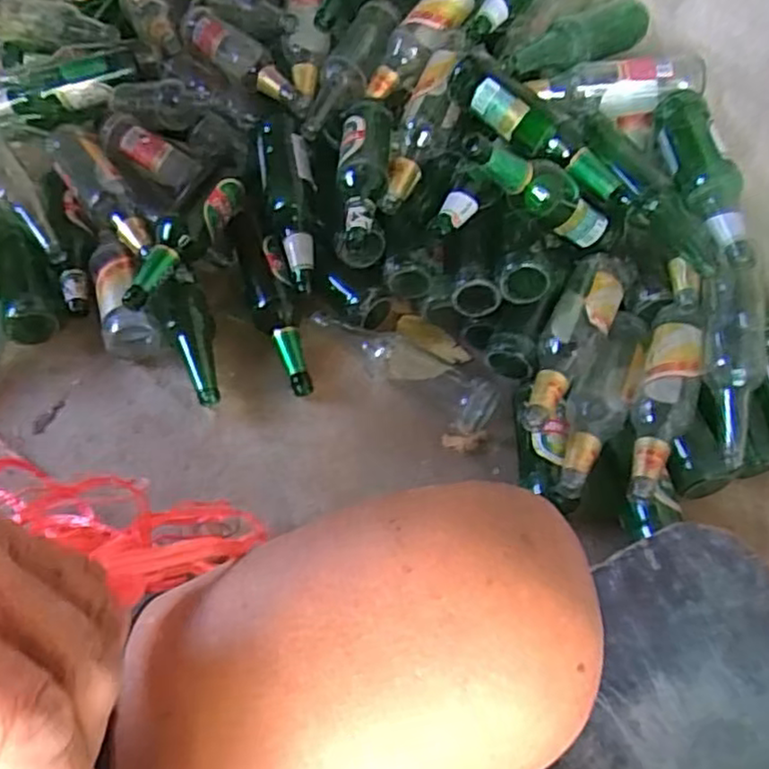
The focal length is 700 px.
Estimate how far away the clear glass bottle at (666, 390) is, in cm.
82.9
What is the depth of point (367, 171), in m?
0.921
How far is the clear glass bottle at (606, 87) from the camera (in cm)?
93.2
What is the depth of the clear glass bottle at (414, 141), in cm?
95.5
